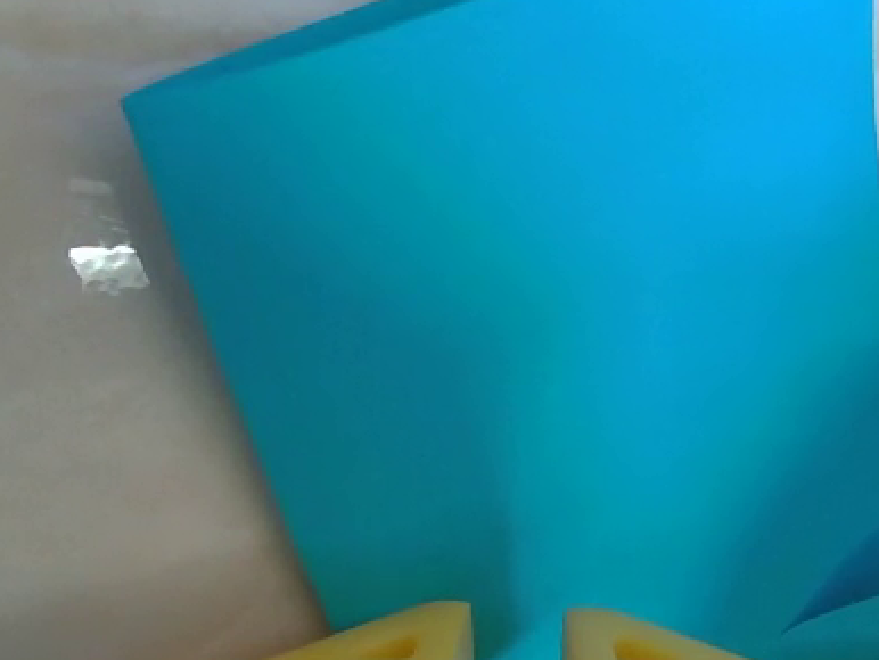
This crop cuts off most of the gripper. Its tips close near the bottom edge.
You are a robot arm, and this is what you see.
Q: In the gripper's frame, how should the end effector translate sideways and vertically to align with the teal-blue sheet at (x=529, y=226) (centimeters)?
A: right: 0.1, then up: 4.0
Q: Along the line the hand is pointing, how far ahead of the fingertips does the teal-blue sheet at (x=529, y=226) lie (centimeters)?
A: 1.8
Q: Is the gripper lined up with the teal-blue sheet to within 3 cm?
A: No
